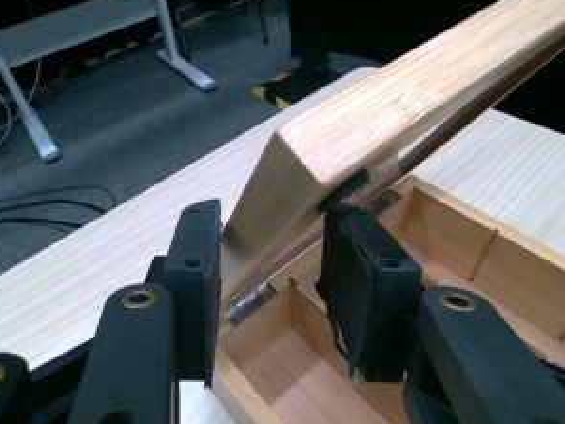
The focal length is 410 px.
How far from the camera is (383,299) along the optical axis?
3.11 inches

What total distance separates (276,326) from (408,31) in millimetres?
1280

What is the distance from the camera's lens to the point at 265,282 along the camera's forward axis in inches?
11.26

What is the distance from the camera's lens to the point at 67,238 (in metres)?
0.428

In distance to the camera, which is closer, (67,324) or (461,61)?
(461,61)

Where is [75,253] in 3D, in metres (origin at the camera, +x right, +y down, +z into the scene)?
(-0.218, 0.044, 0.413)

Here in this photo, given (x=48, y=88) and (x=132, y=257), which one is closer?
(x=132, y=257)

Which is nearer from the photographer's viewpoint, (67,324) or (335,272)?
(335,272)

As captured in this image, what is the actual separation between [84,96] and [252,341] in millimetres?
2027

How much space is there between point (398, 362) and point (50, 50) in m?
2.105

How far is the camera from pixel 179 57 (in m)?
2.056

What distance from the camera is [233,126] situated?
1708 mm

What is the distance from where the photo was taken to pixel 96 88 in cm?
200.9

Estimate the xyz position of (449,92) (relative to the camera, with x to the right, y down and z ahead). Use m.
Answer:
(0.030, -0.022, 0.080)

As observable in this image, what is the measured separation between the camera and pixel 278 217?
86 millimetres

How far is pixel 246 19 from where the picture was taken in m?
2.474

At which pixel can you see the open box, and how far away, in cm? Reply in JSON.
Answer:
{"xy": [501, 272], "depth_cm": 32.9}
